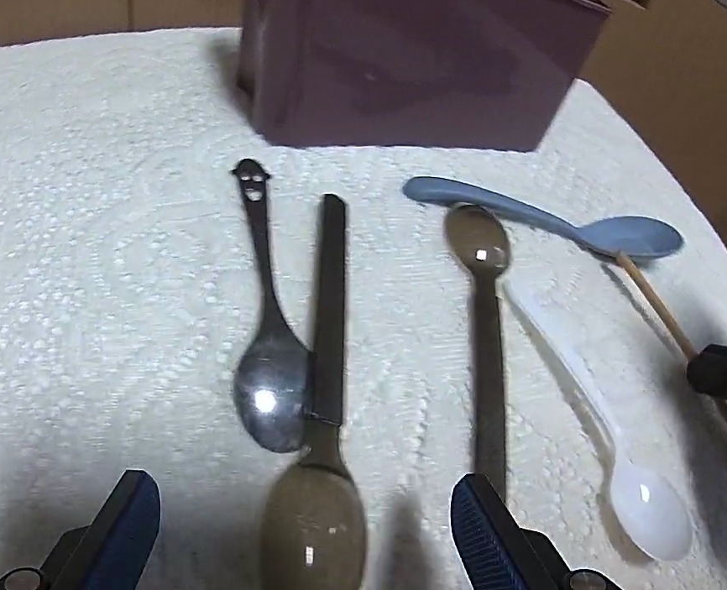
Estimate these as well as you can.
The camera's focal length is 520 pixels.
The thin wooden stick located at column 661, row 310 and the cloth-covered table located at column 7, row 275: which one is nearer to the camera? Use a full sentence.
Weighing the thin wooden stick located at column 661, row 310 against the cloth-covered table located at column 7, row 275 for camera distance, the nearer is the cloth-covered table.
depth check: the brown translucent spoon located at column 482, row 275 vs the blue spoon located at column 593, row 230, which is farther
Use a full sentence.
Between the brown translucent spoon located at column 482, row 275 and the blue spoon located at column 593, row 230, the one lying at greater depth is the blue spoon.
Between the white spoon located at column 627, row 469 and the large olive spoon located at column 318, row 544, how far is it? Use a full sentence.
From the large olive spoon located at column 318, row 544 to the white spoon located at column 627, row 469 it is 4.9 inches.
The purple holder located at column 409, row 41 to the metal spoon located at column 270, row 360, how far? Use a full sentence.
In the real scene, the purple holder located at column 409, row 41 and the metal spoon located at column 270, row 360 are separated by 6.1 inches, point to point.
